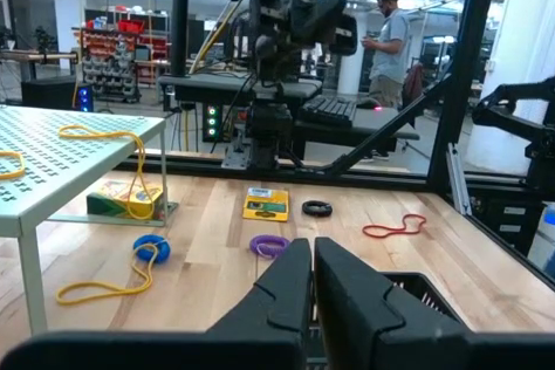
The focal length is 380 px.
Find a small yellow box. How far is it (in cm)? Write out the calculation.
Pixel: (266, 204)
Edge pixels: (245, 202), (288, 206)
Apparent span = √((288 − 245)² + (206 − 202)²) = 43 px
Actual span ≈ 7.3 cm
Depth = focal length × actual span ÷ apparent span = 380 × 7.3 ÷ 43 = 64.5 cm
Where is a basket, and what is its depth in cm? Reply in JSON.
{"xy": [317, 368], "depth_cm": 26.6}
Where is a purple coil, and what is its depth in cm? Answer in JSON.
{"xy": [268, 245], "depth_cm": 50.9}
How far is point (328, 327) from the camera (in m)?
0.089
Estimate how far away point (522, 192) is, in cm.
80.6
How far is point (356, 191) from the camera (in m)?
0.770
